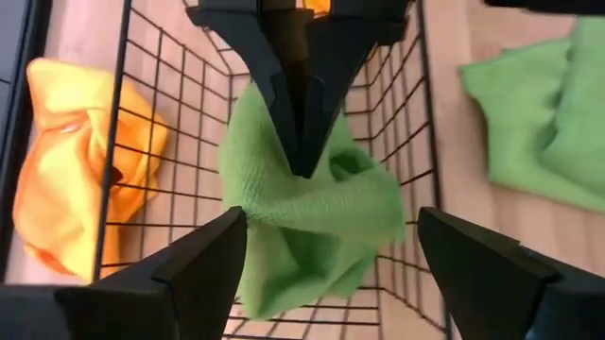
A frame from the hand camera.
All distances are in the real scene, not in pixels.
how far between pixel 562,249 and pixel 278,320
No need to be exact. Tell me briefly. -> About 25 cm, straight-line.
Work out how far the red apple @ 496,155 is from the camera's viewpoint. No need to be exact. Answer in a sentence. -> I can't spot any red apple.
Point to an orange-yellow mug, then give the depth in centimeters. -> I don't see the orange-yellow mug anywhere in the frame.
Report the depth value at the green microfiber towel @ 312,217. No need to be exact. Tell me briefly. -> Close to 12 cm.
